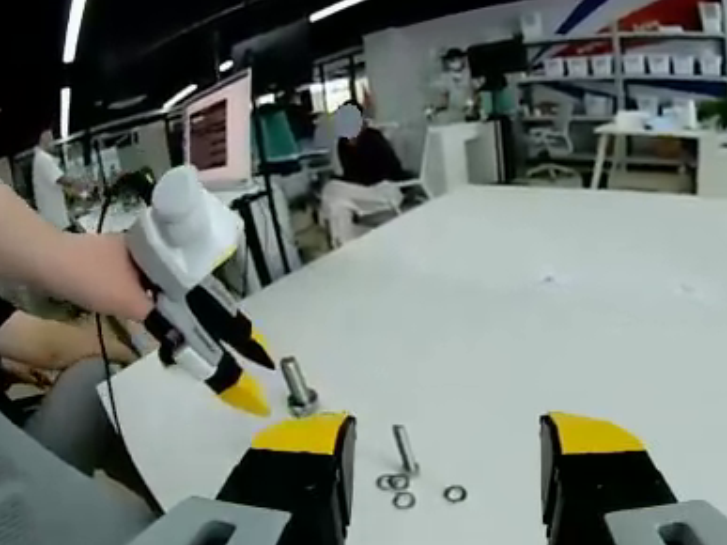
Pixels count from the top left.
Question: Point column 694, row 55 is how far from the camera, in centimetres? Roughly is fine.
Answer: 308 cm

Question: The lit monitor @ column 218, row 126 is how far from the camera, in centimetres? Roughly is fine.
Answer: 83 cm

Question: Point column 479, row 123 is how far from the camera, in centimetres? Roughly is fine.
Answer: 396 cm

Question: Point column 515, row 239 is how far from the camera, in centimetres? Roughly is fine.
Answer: 75 cm

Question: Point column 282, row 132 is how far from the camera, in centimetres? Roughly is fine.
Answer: 221 cm

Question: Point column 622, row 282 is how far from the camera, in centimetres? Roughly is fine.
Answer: 51 cm

